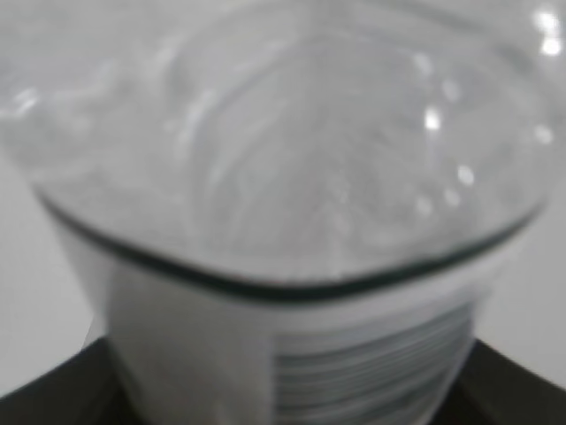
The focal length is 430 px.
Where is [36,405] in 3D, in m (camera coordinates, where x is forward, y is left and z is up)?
(0.063, 0.036, -0.030)

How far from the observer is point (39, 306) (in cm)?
39.6

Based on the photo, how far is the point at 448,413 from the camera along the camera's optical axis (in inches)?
2.74

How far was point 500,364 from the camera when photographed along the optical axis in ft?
0.243

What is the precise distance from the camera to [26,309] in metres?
0.382

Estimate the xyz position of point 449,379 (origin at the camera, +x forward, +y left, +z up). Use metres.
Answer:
(0.072, -0.027, -0.030)

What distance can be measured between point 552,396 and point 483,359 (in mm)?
14

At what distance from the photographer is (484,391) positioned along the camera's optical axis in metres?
0.066

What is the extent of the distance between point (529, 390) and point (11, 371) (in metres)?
0.424

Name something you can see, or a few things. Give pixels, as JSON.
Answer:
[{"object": "bottle", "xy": [291, 177]}]

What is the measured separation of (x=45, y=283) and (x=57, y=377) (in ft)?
1.254

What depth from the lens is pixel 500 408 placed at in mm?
61

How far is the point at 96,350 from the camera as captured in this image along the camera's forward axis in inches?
3.12

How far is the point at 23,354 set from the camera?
38.3 cm

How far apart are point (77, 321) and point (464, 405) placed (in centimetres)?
46.4
